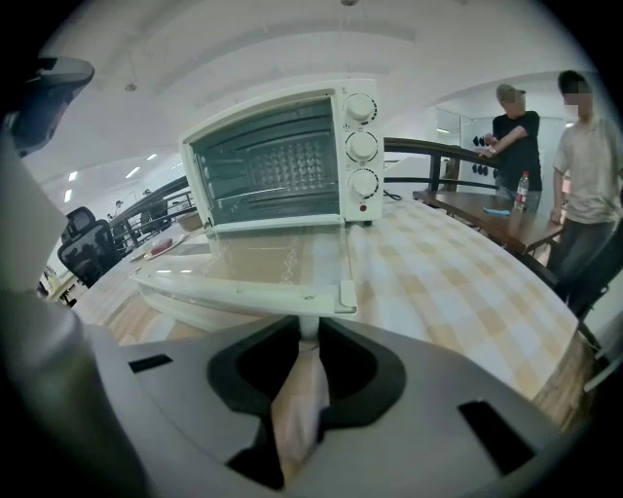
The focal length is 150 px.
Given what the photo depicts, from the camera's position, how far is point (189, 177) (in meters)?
0.267

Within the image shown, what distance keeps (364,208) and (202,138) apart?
14.77 inches

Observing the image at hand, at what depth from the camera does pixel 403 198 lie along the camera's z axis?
47.6 cm

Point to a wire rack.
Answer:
(258, 192)

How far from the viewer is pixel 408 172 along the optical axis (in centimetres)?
195.8

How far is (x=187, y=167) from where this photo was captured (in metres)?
0.255

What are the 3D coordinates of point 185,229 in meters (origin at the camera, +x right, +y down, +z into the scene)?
(-0.478, -0.067, 0.452)

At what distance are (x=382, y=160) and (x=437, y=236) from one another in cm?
17.7

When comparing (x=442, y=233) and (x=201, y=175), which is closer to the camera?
(x=442, y=233)

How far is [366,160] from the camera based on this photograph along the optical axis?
213 millimetres

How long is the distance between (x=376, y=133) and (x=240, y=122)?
252 mm

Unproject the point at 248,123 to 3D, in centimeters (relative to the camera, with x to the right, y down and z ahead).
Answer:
(-12.8, -25.1, 23.2)

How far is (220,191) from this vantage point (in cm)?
34.5

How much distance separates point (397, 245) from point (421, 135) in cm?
413.1

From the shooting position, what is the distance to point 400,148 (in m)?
0.650

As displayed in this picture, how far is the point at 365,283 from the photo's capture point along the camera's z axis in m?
0.163

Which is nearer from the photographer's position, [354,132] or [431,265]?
[431,265]

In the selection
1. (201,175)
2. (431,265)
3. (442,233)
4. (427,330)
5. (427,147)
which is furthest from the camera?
(427,147)
